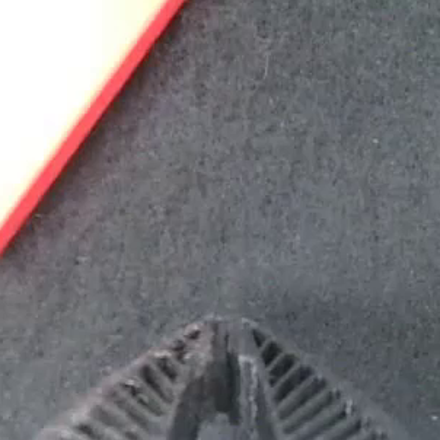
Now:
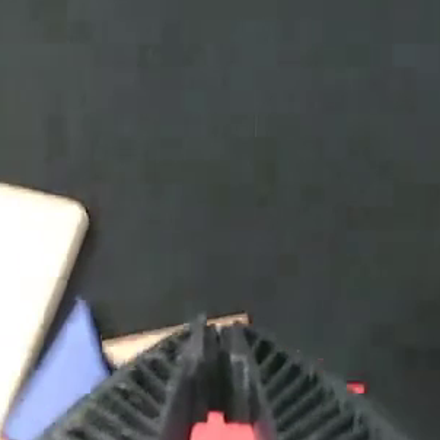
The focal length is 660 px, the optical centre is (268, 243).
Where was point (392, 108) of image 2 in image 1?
out of view
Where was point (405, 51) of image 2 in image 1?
out of view
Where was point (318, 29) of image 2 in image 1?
out of view
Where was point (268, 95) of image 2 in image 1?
out of view
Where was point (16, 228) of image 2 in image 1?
out of view
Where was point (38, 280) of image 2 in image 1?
out of view
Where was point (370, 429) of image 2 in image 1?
on the gripper
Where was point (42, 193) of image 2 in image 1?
out of view
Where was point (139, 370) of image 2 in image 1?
on the gripper
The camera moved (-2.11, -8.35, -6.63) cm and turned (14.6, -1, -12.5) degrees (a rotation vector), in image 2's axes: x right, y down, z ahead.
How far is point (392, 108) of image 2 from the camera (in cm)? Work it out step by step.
Match in image 1: out of view, so can't triangulate
Depth ~ 25.7 cm
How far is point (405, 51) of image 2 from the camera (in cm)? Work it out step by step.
Match in image 1: out of view, so can't triangulate
Depth ~ 26.6 cm
